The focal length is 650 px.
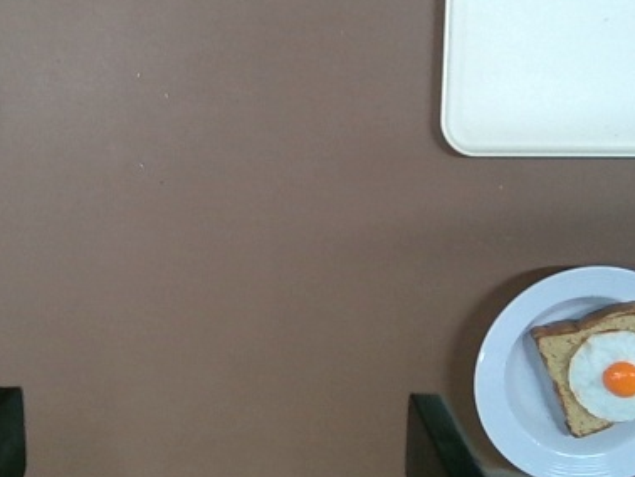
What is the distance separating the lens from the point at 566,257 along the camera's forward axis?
65.9 cm

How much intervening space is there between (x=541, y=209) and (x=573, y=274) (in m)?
0.068

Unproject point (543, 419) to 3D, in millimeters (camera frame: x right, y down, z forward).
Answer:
(220, 175, 676)

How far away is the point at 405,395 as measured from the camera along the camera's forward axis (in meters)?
0.676

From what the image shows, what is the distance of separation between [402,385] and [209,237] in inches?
9.58

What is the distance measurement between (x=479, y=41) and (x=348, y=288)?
26.4 cm

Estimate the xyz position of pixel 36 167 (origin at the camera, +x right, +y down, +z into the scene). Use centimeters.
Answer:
(-27.0, -6.8, 60.0)

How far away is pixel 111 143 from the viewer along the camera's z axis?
601 mm

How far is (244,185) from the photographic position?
2.032 ft

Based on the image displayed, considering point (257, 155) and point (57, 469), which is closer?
point (257, 155)

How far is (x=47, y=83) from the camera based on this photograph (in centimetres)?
58.4

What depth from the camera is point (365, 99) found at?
2.007 feet

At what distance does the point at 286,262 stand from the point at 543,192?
0.256 meters

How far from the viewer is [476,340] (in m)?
0.670

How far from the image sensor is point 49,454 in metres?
0.661

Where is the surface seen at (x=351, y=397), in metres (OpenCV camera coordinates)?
(0.033, 0.158, 0.673)

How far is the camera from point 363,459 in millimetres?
688

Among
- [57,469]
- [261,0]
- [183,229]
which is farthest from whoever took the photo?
[57,469]

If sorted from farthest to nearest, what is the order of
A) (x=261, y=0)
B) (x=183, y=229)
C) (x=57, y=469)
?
(x=57, y=469) → (x=183, y=229) → (x=261, y=0)

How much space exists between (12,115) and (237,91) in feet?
0.709

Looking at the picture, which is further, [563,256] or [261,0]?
[563,256]

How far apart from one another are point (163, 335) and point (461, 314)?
0.294 meters
